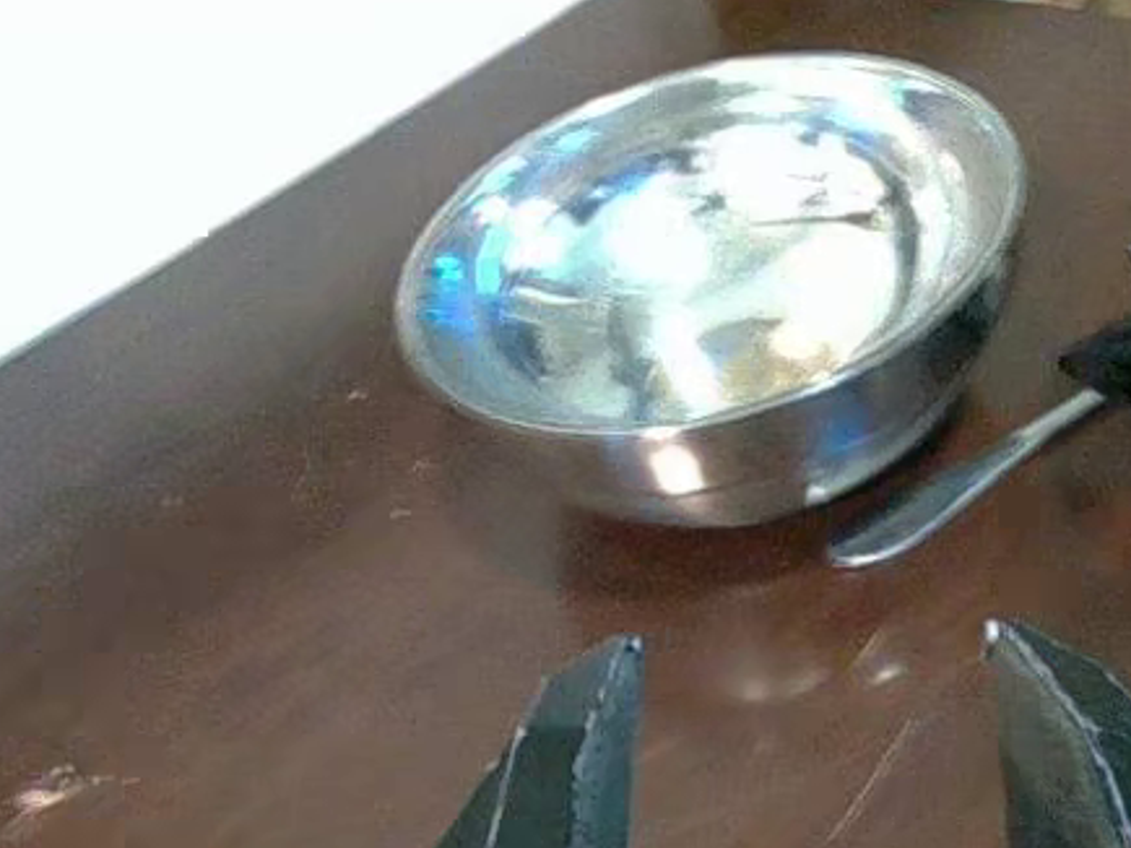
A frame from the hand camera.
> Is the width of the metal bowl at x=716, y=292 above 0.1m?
yep
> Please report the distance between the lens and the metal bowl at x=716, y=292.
0.310m
